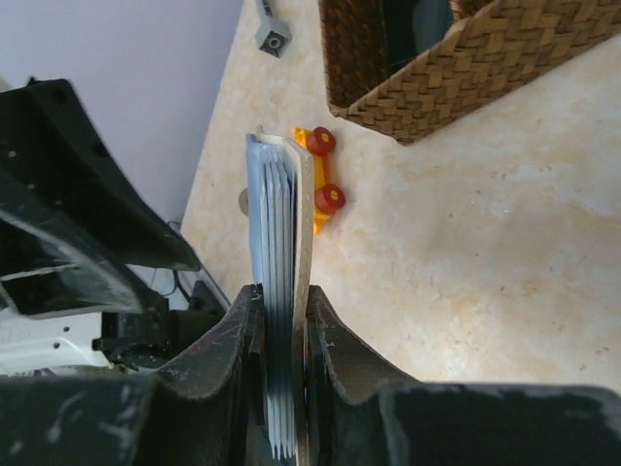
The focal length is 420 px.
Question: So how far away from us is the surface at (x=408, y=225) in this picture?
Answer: 34 centimetres.

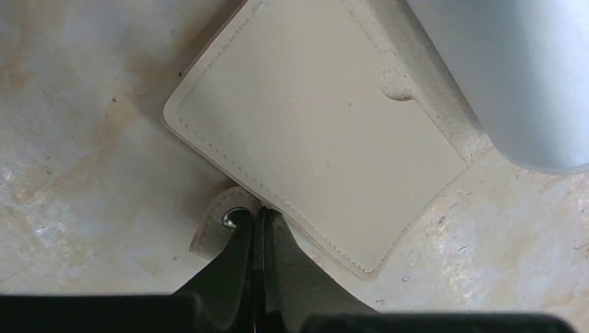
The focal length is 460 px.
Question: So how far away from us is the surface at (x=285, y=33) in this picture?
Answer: 13 centimetres.

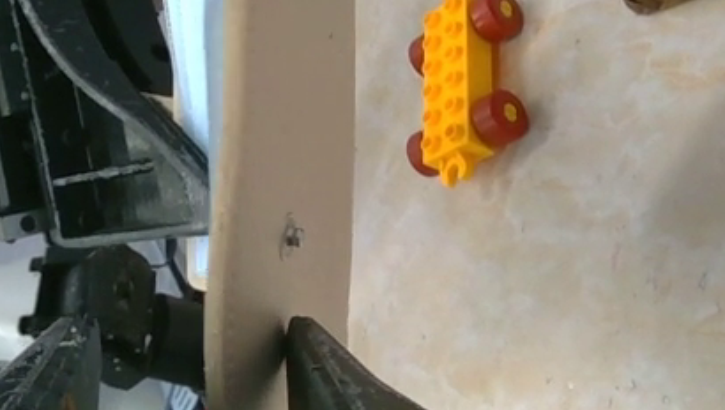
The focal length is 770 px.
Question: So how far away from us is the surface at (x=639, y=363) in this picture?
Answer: 32 centimetres.

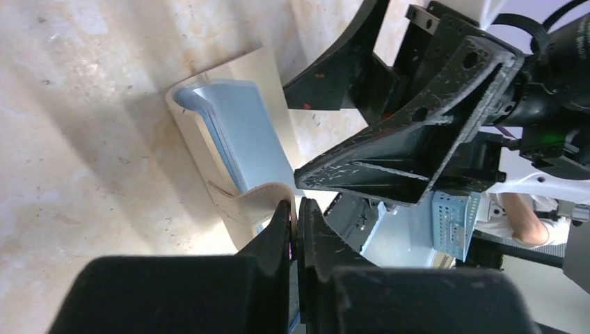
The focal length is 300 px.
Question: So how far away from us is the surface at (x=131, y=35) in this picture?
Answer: 16 centimetres.

